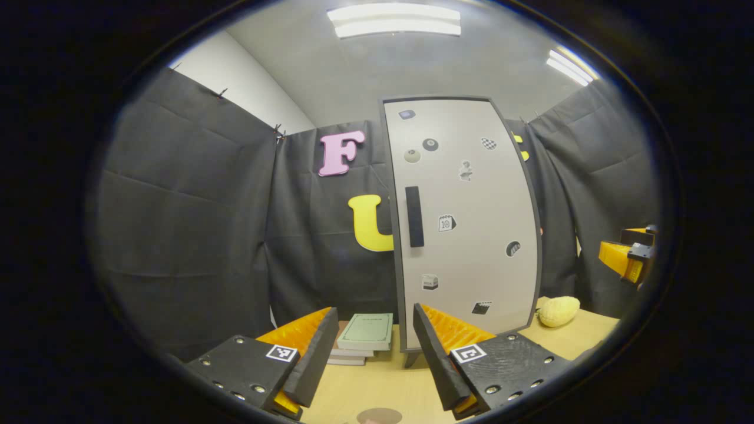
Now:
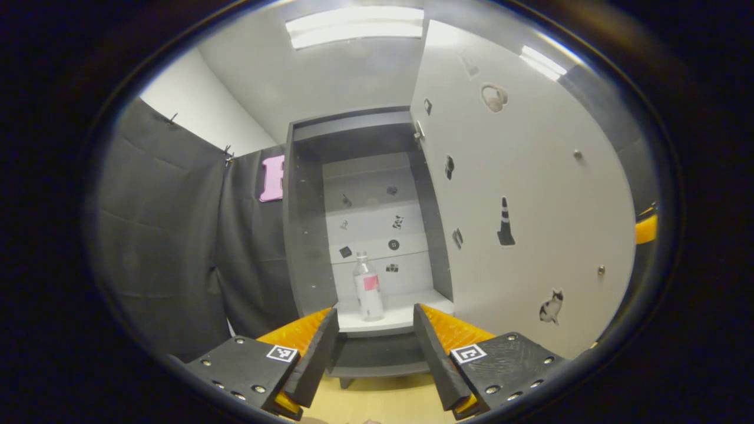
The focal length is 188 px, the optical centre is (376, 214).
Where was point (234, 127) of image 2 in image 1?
[279, 108]
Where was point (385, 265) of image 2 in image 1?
hidden
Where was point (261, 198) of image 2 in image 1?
[321, 172]
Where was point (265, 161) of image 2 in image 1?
[323, 138]
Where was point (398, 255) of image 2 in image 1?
hidden
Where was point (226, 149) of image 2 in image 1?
[276, 128]
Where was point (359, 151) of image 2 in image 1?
hidden
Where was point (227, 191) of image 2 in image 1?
[281, 166]
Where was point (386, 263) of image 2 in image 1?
hidden
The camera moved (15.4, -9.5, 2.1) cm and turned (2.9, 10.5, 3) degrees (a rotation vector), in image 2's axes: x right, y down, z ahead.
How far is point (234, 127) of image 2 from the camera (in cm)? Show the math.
In image 1: (279, 108)
Lens distortion: too large to triangulate
Depth ≈ 158.4 cm
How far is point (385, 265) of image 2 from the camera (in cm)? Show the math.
In image 1: hidden, so can't triangulate
Depth ≈ 67.4 cm
